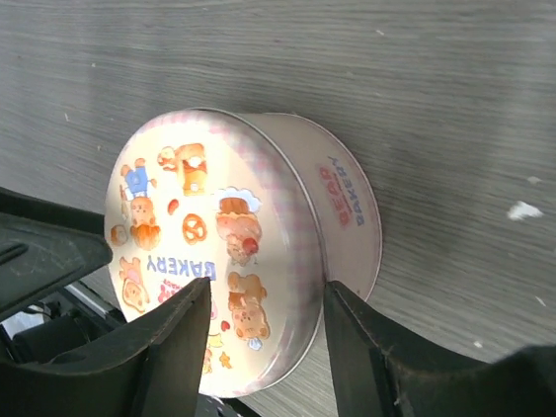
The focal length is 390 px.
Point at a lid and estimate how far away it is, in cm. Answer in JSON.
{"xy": [205, 202], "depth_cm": 15.8}
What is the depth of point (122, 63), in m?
0.286
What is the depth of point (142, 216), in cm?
18.5
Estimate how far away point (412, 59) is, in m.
0.165
